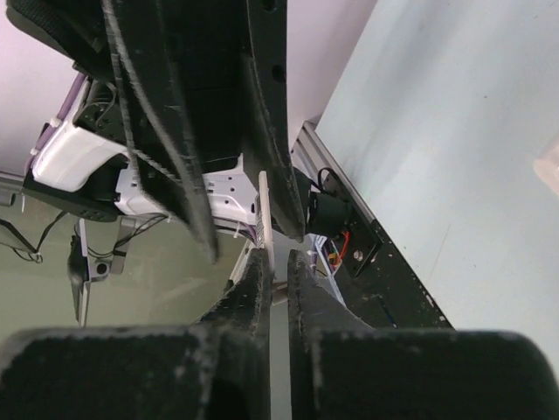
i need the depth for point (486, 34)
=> 0.410 m
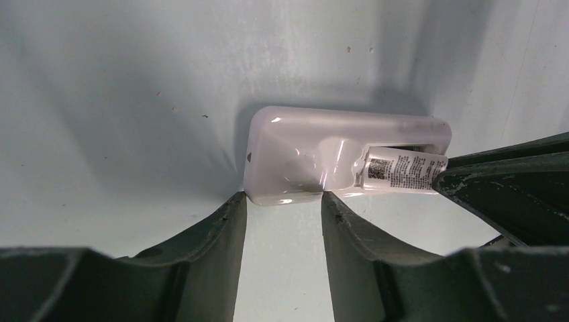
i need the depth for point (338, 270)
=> 0.101 m
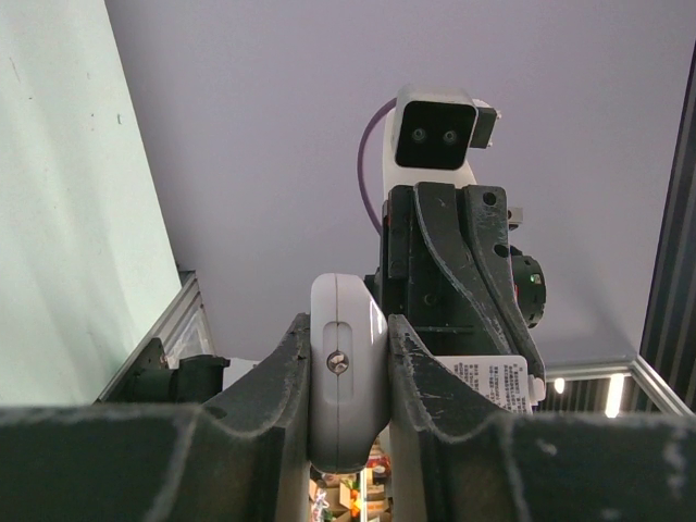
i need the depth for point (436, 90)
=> 0.265 m
